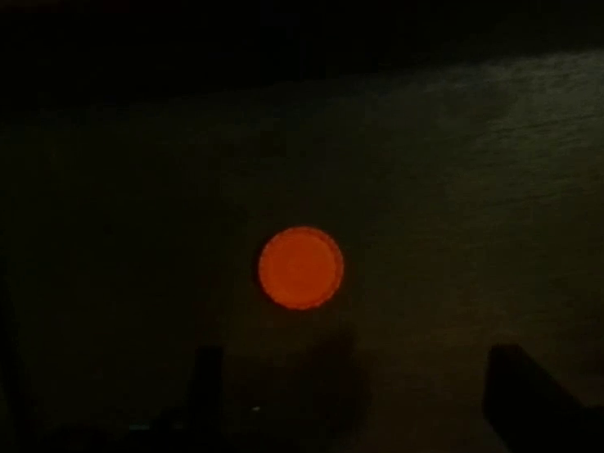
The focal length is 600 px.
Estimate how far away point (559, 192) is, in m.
0.223
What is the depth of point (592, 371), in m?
0.248
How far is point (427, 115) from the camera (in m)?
0.216
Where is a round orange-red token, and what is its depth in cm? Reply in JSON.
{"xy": [299, 263], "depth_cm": 23.0}
